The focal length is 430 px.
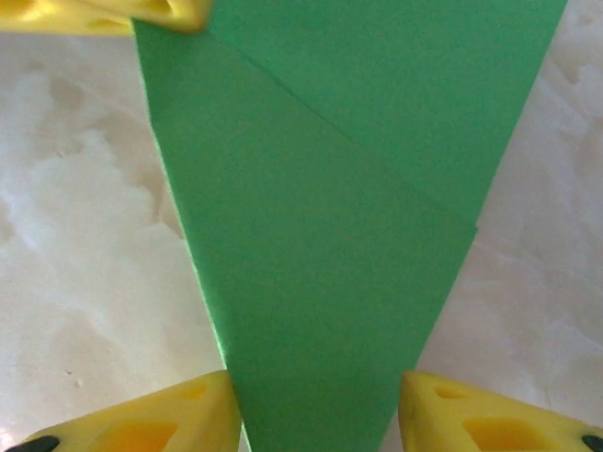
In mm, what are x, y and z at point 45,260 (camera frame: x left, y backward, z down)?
(62, -106, 8)

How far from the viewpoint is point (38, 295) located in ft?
0.344

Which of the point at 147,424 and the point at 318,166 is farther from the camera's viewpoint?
the point at 318,166

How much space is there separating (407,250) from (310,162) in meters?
0.034

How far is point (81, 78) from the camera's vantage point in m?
0.116

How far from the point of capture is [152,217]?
0.110m

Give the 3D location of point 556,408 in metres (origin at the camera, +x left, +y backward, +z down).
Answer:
(-0.067, -0.109, 0.048)

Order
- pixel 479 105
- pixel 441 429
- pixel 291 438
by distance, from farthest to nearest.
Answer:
pixel 479 105 > pixel 291 438 > pixel 441 429

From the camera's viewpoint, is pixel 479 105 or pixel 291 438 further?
pixel 479 105

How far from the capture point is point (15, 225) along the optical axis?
108 mm

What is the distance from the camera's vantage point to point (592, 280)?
117 millimetres

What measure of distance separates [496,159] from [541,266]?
32 mm

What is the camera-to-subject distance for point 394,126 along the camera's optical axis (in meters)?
0.115

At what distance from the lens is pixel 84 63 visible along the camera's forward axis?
0.117 m

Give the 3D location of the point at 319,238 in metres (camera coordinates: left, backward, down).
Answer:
(-0.005, -0.108, 0.003)

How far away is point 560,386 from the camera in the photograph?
110 millimetres

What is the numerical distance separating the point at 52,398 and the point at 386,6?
5.21 inches

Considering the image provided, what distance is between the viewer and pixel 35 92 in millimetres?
114

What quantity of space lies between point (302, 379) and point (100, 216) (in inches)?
2.52

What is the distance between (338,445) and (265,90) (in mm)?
89

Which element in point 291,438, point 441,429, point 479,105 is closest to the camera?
point 441,429

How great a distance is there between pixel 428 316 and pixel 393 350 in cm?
1.3

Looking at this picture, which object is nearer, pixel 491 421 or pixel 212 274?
pixel 491 421
